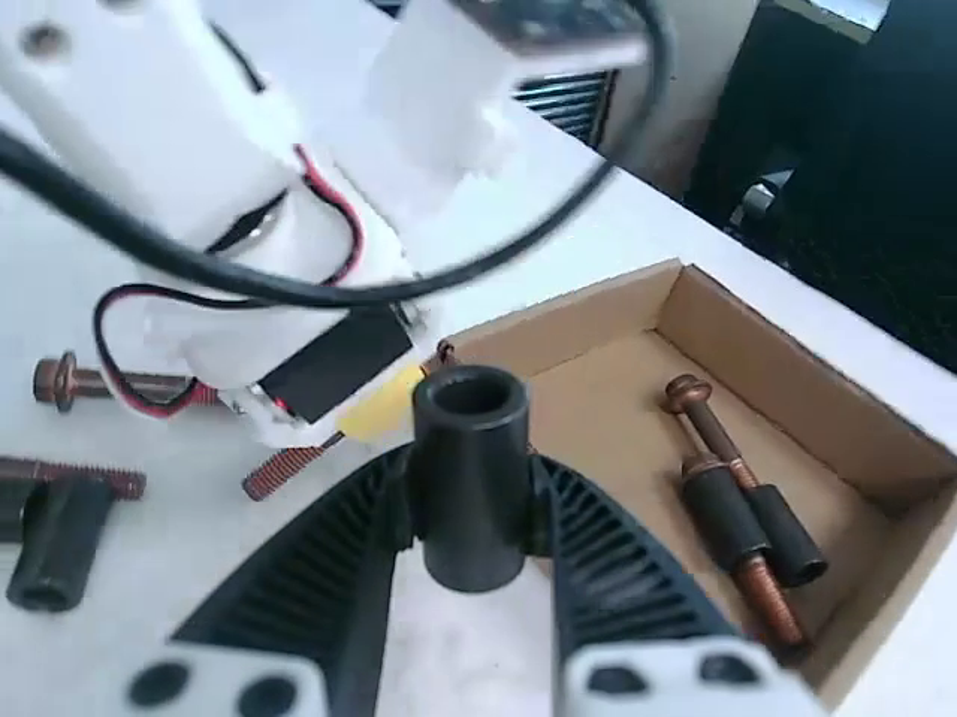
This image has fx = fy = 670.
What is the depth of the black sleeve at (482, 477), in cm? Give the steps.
True span ≈ 2.2 cm
Endpoints: (408, 483), (531, 474)
Apparent span = √((531 − 408)² + (483 − 474)²) = 123 px
Depth = focal length × true span ÷ apparent span = 670 × 2.2 ÷ 123 = 12.0 cm
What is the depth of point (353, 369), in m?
0.15
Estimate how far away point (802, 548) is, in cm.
24.6
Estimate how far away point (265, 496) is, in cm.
21.7
